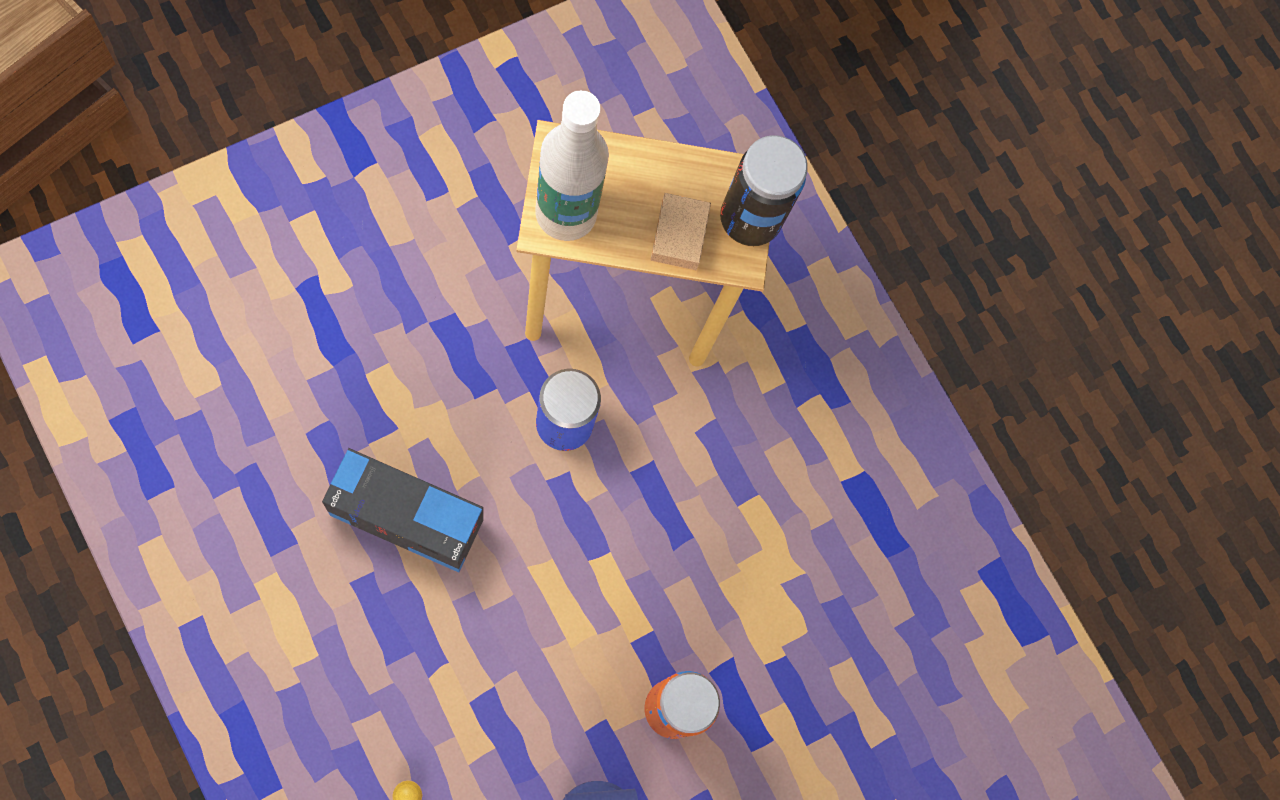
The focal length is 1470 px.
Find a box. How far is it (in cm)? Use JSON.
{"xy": [403, 510], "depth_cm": 155.9}
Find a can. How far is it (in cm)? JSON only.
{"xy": [567, 409], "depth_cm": 157.2}
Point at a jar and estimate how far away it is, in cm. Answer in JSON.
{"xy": [682, 705], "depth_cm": 148.5}
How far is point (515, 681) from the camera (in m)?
1.616
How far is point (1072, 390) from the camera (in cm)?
255.9
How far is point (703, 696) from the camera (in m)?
1.490
